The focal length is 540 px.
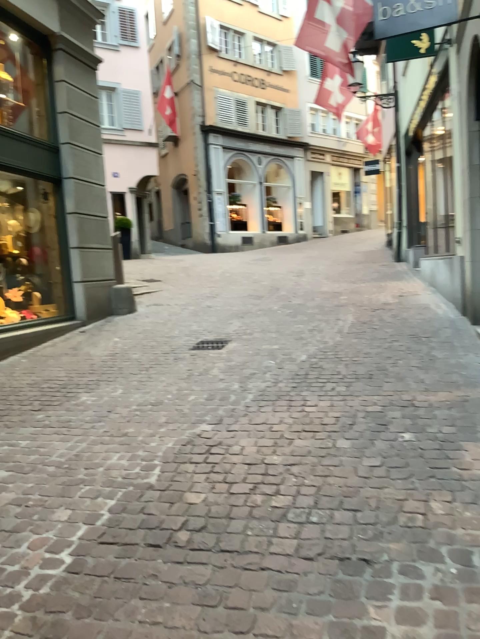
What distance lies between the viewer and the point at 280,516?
226 cm

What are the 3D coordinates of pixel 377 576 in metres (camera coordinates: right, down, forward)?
(0.47, 0.90, 1.83)

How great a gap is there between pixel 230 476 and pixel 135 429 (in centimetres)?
99

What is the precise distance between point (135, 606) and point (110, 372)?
3.21 meters

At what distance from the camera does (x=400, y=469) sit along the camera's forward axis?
2.56 meters

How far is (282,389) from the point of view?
3.96 meters

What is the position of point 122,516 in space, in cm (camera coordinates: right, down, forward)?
(-52, 91, 239)

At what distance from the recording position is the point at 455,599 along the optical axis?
1686mm

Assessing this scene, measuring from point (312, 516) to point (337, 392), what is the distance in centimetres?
162

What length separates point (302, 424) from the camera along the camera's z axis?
10.7 ft

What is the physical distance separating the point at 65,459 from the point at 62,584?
3.84ft

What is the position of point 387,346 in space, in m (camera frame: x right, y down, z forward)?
(1.33, 0.31, 4.81)

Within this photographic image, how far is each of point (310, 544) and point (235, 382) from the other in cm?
224

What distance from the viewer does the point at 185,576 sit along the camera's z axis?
1.95 meters

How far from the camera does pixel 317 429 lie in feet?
10.3

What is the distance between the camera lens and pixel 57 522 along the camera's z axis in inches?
95.0

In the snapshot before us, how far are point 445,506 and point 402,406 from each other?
46.7 inches

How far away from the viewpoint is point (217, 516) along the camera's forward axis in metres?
2.32
